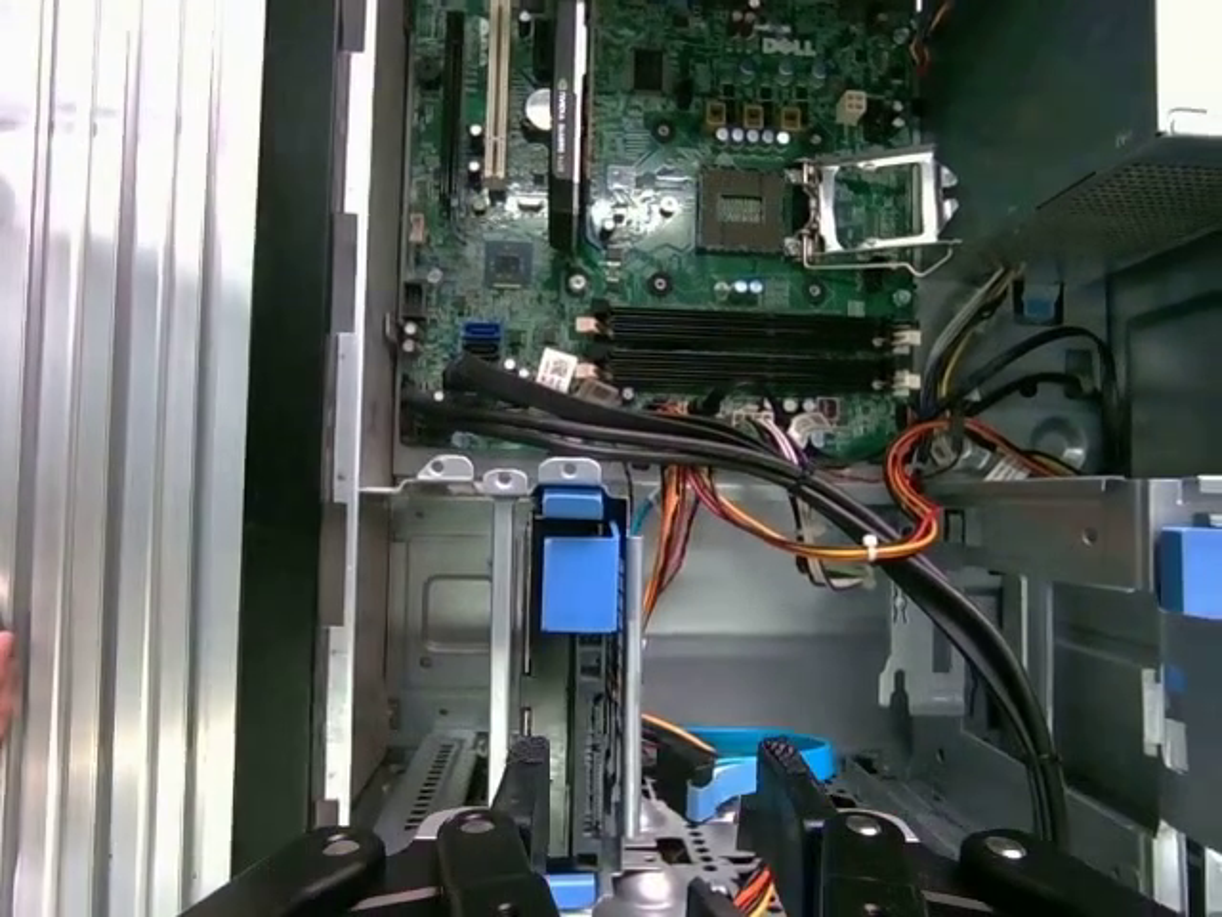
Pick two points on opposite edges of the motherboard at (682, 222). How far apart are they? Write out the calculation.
True size ≈ 24.0 cm
Opposite edges: (408, 213), (910, 230)
Size in the image = sqrt((910 - 408)^2 + (230 - 213)^2) = 502 px
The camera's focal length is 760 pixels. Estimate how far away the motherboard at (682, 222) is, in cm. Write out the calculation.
Distance from the camera = focal length * true size / size in the image = 760 * 24.0 / 502 = 36.3 cm
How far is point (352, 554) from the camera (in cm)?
19.6
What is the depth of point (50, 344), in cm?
35.4
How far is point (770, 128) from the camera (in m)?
0.36
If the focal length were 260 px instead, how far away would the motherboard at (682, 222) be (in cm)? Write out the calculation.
Distance from the camera = focal length * true size / size in the image = 260 * 24.0 / 502 = 12.4 cm
